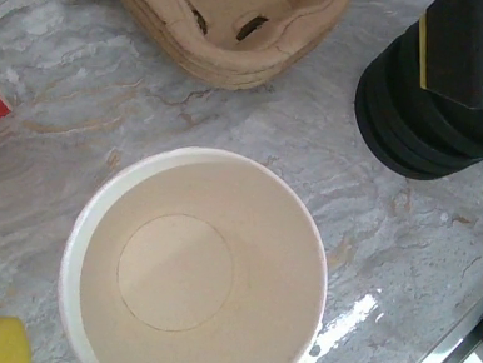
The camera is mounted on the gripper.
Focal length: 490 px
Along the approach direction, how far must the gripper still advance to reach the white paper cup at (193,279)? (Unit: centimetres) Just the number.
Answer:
14.3
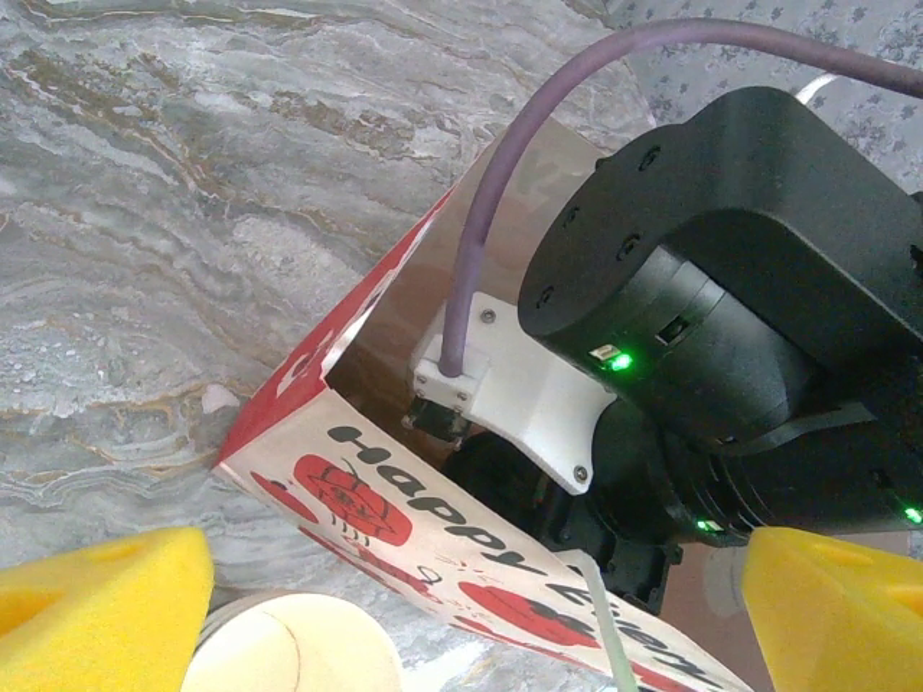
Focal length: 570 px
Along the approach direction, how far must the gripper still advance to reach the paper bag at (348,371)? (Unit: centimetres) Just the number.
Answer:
25.1
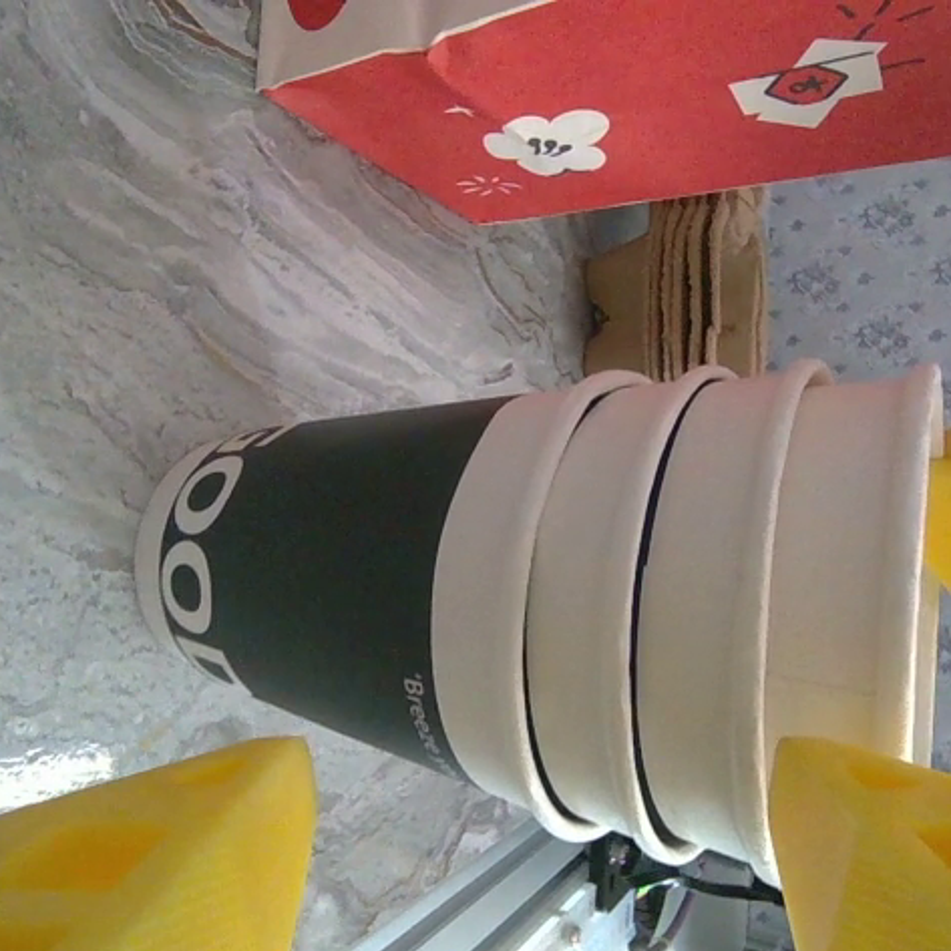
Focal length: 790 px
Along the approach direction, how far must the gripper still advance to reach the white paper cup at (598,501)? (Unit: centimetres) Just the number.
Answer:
3.2
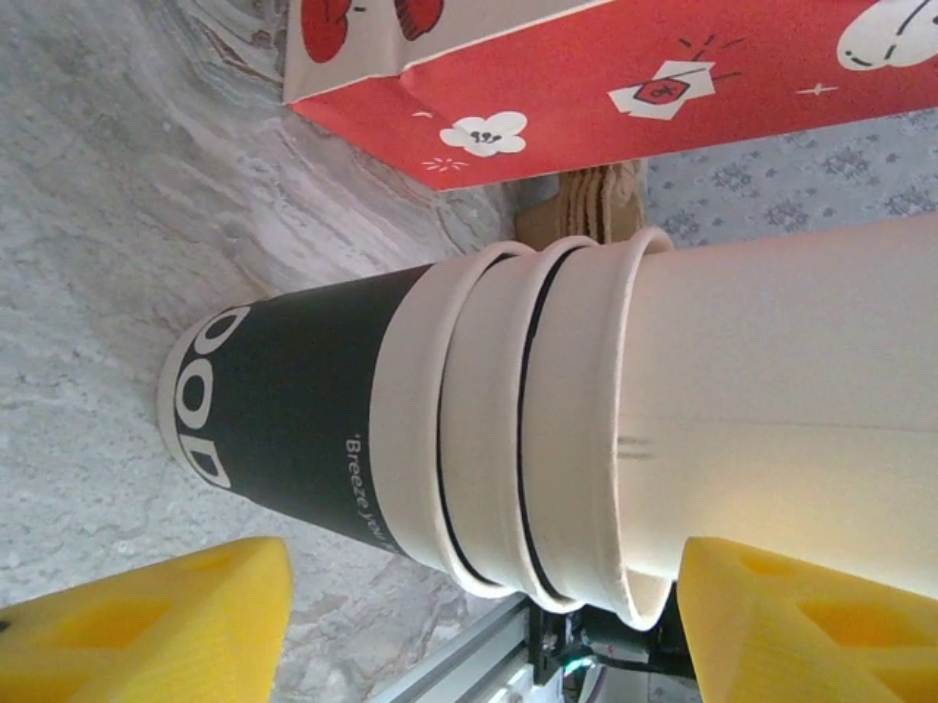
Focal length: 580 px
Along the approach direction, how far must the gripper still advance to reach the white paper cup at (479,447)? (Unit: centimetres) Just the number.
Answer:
2.1
